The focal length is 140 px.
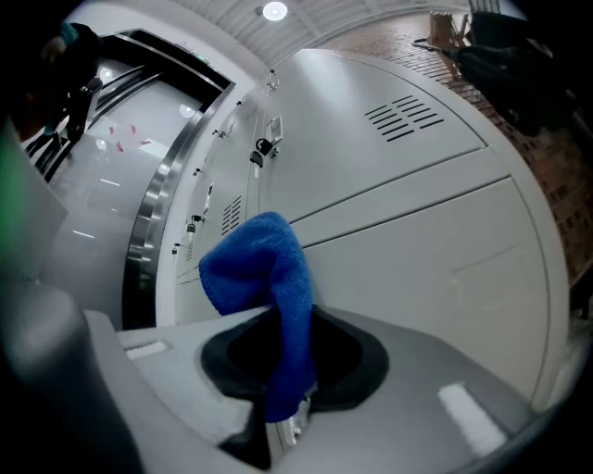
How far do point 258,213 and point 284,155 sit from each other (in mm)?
95

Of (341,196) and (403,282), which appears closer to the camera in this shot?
(403,282)

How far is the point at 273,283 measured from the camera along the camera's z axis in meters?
0.097

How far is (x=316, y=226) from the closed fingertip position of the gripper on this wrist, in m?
0.072

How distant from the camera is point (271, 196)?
0.186 m

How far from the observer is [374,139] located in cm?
11.3

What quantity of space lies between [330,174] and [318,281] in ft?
0.349

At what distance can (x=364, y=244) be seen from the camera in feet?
0.333

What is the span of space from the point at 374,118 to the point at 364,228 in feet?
0.422

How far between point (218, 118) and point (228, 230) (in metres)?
1.432

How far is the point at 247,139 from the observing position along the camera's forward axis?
0.322 metres

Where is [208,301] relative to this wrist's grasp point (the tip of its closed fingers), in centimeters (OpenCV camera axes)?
(-17.0, 7.7, 13.1)

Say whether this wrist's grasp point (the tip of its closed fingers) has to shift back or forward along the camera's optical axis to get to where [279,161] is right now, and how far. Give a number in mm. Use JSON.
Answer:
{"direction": "forward", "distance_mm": 92}

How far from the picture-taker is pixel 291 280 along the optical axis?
0.313 ft

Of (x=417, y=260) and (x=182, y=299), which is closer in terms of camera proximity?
(x=417, y=260)

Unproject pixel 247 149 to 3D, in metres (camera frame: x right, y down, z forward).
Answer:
(-0.120, -0.209, 0.296)

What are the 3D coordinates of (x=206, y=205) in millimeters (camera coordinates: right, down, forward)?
(-282, -93, 384)

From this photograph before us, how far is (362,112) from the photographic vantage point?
0.419ft

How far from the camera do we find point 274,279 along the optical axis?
97mm

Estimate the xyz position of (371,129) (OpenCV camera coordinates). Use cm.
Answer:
(7.8, -11.4, 11.8)

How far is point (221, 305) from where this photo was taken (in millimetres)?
99

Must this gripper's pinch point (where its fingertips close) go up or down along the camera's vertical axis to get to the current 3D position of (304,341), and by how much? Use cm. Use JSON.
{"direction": "down", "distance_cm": 2.0}

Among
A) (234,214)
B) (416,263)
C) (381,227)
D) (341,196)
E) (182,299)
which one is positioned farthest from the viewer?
(182,299)

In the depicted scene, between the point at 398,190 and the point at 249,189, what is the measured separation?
218mm

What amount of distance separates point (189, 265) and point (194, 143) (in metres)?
0.953

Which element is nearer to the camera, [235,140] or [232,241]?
[232,241]

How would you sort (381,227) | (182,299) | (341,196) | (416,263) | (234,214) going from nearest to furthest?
(416,263) → (381,227) → (341,196) → (234,214) → (182,299)
